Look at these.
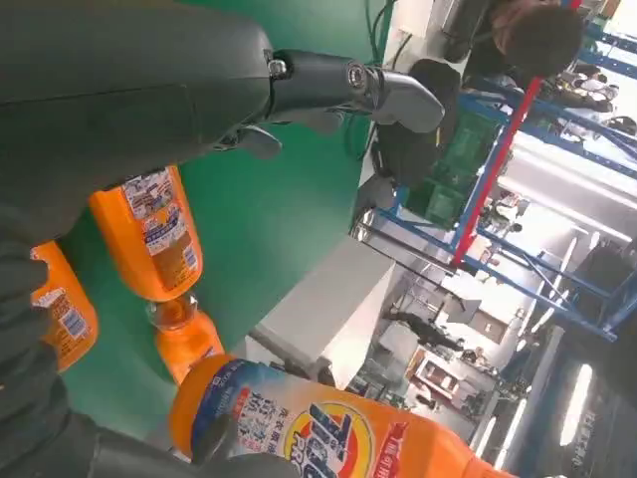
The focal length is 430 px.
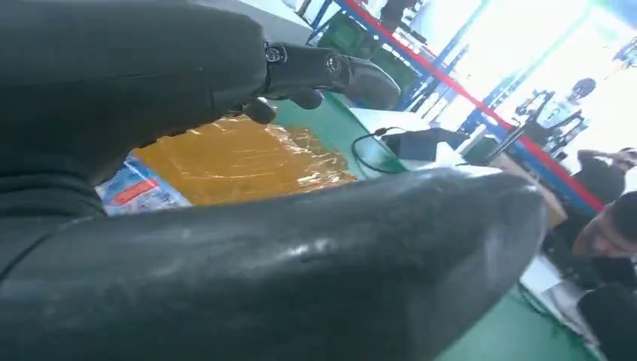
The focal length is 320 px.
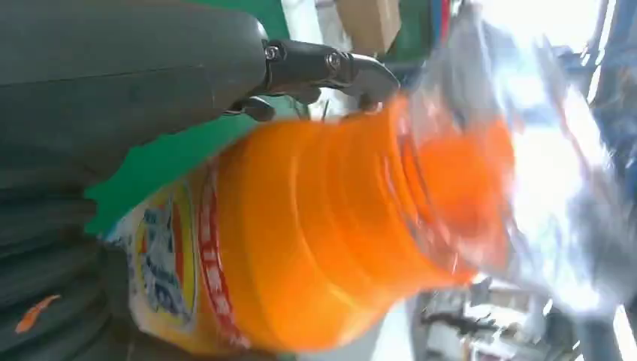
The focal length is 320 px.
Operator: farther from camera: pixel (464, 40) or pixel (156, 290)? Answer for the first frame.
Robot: Pixel (464, 40)
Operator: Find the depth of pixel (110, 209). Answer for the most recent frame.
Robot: About 0.40m
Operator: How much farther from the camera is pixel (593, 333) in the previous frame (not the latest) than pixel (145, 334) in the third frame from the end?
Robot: 0.09m
